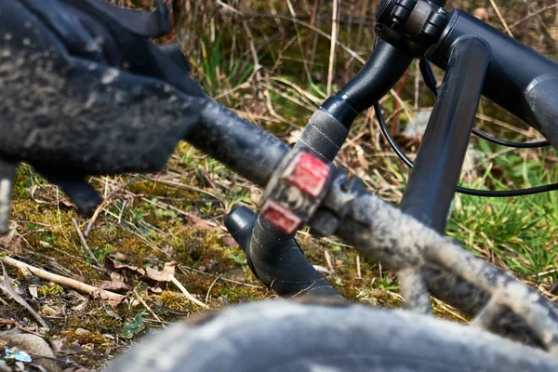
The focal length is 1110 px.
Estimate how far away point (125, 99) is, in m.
0.90
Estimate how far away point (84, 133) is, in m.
0.89
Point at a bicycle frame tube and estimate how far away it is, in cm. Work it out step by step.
Pixel: (447, 136)
Edge pixels: (421, 221), (475, 39)
Apparent size = √((475 − 421)² + (221 − 39)²) = 190 px
Real size ≈ 17.0 cm
Distance = focal length × real size / apparent size = 1110 × 17.0 / 190 = 99.3 cm
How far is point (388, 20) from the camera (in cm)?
119.4
